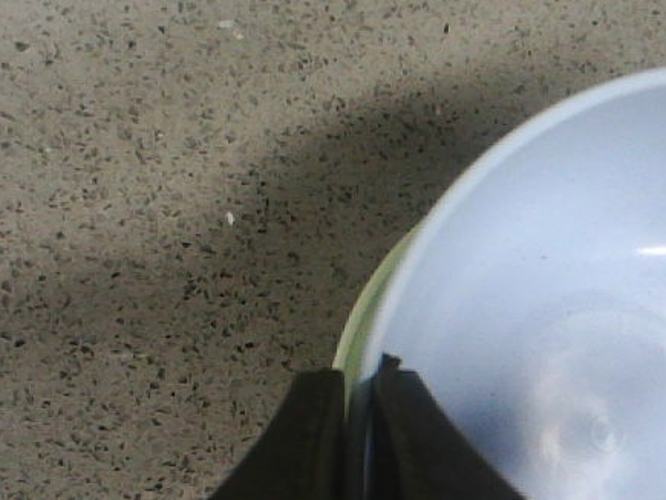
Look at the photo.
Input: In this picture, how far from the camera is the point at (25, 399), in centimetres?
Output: 21.5
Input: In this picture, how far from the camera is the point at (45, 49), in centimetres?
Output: 22.7
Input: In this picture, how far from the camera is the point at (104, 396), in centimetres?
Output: 21.8
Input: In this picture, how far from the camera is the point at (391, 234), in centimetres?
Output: 24.0
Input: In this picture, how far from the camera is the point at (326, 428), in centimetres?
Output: 10.1
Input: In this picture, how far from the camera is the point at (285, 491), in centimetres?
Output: 8.2
